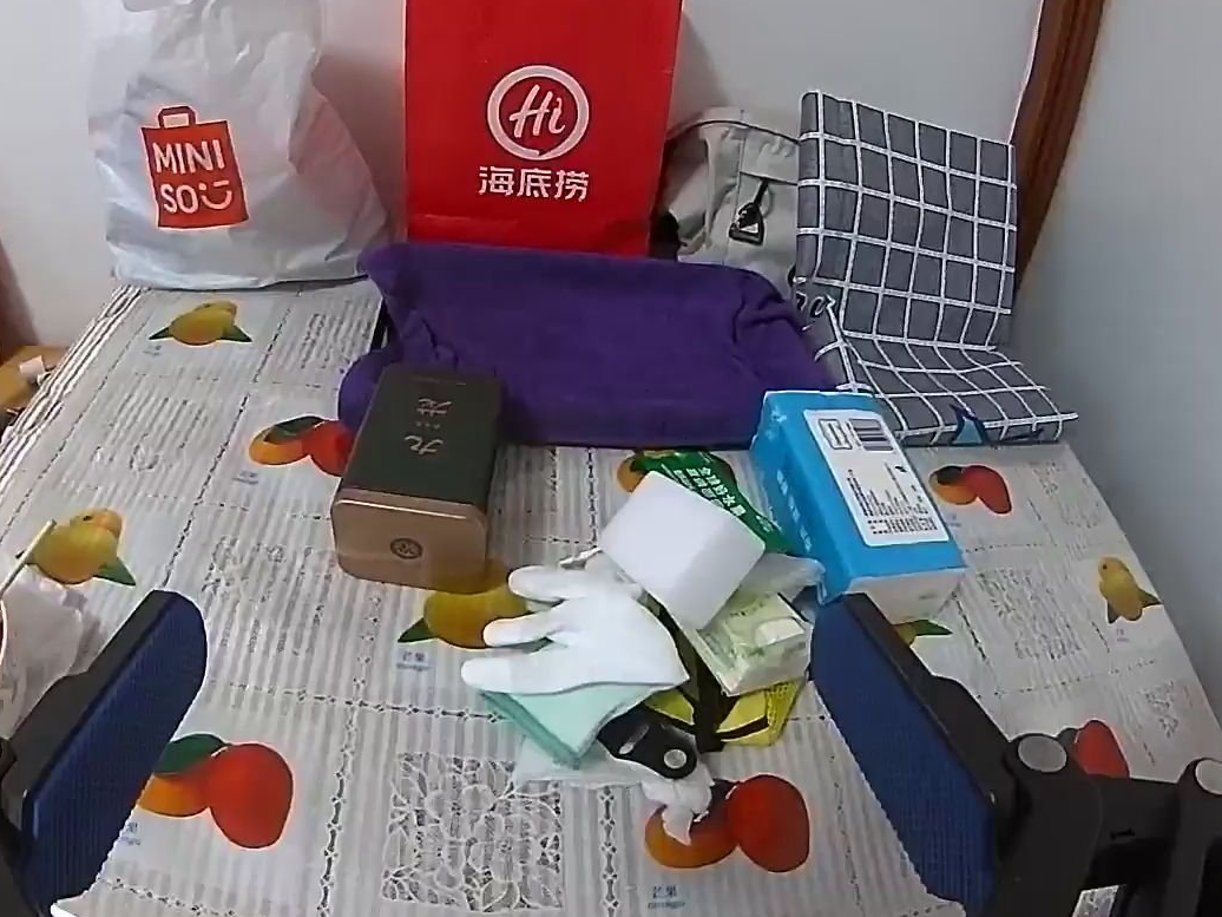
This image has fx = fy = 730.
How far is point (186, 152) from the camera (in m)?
0.501
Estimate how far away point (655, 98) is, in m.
0.574
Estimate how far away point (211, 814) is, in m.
0.270
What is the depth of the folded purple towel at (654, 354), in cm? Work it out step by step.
True size ≈ 35.0 cm
Opposite edges: (375, 336), (821, 366)
Apparent size = √((821 - 375)² + (366 - 336)²) = 447 px
Distance from the camera = focal length × true size / apparent size = 730 × 35.0 / 447 = 57.2 cm
